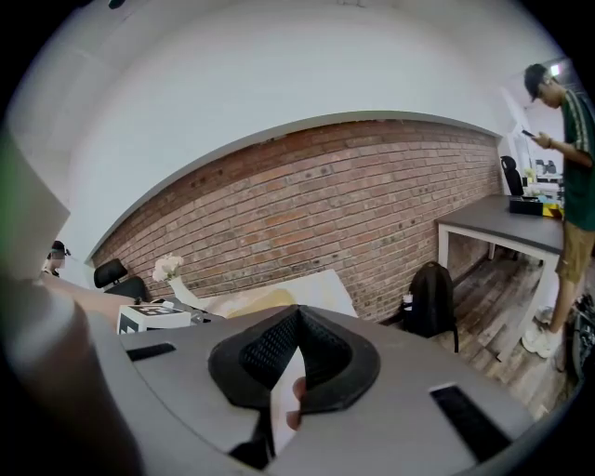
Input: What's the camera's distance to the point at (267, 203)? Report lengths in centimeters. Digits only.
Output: 72.7
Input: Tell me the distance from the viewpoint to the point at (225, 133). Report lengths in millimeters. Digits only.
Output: 518
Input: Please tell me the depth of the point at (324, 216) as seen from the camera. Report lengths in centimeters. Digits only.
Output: 74.6
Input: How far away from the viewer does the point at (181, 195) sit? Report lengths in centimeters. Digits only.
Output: 70.3
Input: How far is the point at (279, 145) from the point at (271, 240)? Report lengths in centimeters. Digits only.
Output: 51.5
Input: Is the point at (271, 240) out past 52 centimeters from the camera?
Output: Yes.
